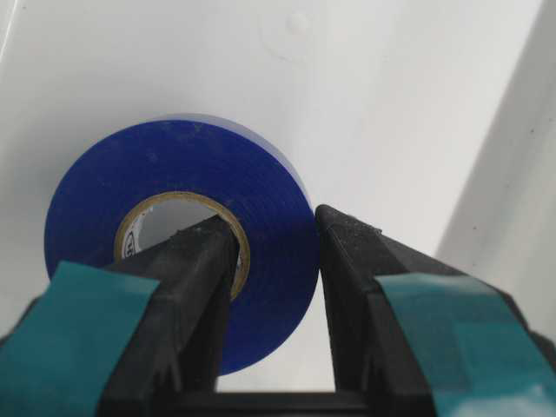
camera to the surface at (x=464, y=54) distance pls It's roughly 18.0 centimeters from the lens.
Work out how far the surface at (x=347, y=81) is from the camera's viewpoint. Approximately 18.2 centimeters.
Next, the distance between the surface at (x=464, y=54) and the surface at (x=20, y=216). They're about 16.0 centimeters apart.
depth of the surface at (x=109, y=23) Roughly 18.1 centimeters from the viewpoint.
